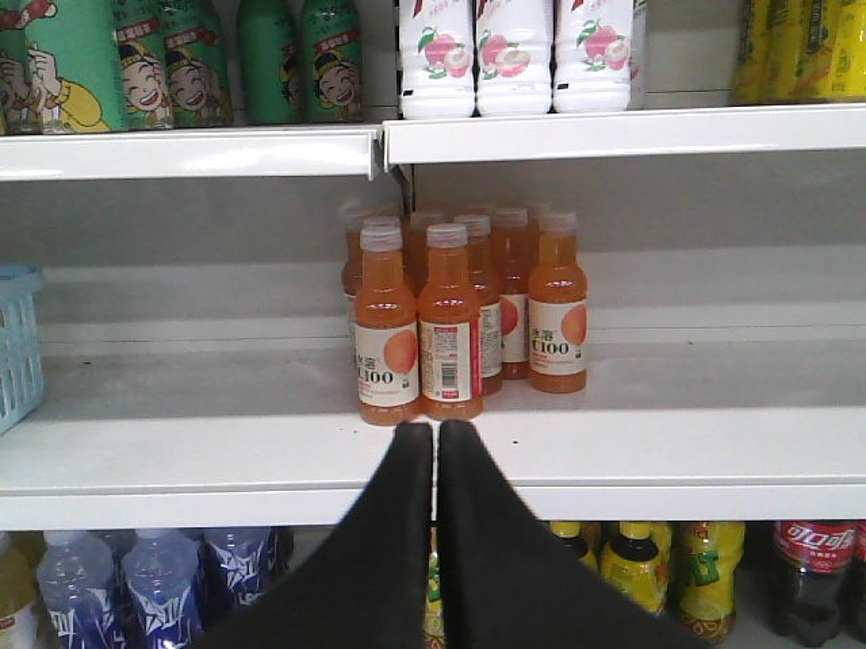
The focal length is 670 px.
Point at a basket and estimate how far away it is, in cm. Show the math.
Pixel: (22, 384)
Edge pixels: (22, 265), (22, 418)
Apparent span = 418 − 265 = 153 px
Real span ≈ 16.0 cm
Distance = focal length × real span / apparent span = 670 × 16.0 / 153 = 70.1 cm
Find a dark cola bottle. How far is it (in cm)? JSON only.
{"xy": [813, 548], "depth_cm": 72.0}
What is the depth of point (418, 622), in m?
0.061
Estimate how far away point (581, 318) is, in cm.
71.7
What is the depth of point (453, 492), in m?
0.092
